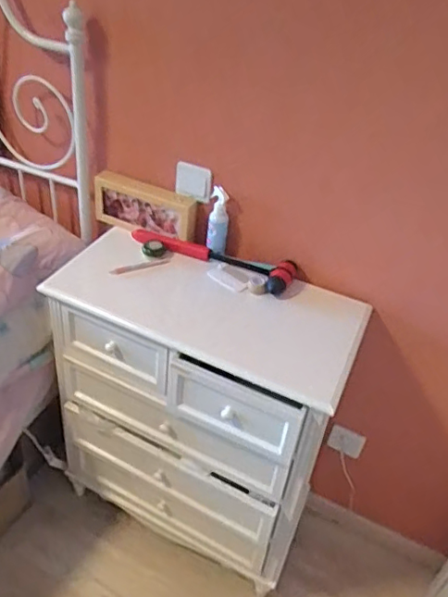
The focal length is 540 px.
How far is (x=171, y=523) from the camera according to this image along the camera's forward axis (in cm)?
143.6

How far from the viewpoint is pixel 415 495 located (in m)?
1.479

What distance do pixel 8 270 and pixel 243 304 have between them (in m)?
0.545

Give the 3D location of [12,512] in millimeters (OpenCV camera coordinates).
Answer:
(-570, 571, 1470)

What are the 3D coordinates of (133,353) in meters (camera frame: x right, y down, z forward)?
(-0.192, 0.114, 1.138)

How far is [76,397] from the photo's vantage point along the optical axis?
4.301 ft

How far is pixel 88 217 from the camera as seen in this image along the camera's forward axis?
4.512 feet

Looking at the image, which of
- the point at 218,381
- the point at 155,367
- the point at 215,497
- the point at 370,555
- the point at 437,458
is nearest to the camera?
the point at 218,381

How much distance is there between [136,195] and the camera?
125.2 centimetres

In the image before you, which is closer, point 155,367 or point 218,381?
point 218,381

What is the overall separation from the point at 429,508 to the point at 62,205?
4.075 feet

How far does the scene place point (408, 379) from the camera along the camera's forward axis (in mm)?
1337

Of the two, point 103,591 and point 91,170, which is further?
point 103,591

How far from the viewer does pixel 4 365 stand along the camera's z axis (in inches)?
48.66

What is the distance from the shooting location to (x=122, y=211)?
1.284 meters

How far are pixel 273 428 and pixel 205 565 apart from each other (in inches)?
27.33

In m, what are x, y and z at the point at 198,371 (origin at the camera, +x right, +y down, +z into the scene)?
(-0.049, 0.137, 1.031)

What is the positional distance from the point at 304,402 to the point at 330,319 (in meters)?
0.213

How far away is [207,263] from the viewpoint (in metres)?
1.228

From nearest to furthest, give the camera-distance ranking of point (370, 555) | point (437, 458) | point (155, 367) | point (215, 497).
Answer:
1. point (155, 367)
2. point (215, 497)
3. point (437, 458)
4. point (370, 555)

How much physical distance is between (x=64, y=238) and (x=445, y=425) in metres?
1.046

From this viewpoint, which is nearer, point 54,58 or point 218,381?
point 218,381

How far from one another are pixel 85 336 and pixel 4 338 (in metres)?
0.212
